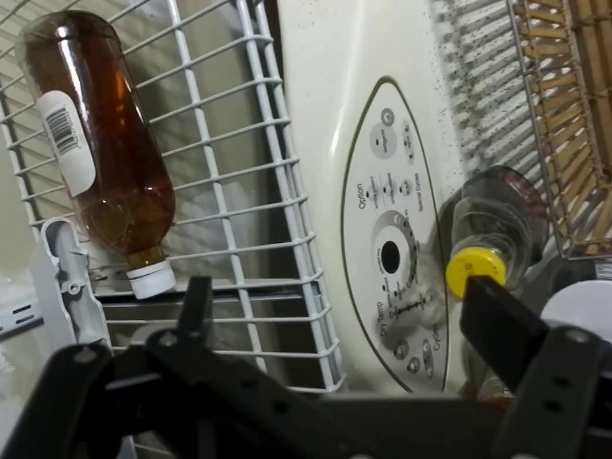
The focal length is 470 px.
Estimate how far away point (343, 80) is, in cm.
45.2
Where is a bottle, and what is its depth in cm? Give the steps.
Position in the image: (68, 45)
Endpoints: (60, 170), (153, 134)
Size in pixels = sqrt((153 - 60)^2 + (170 - 134)^2) = 100 px
Physical size: about 6.4 cm
Depth = focal length * physical size / size in pixels = 470 * 6.4 / 100 = 30.1 cm
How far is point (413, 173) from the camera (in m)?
0.490
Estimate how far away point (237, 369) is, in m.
0.096
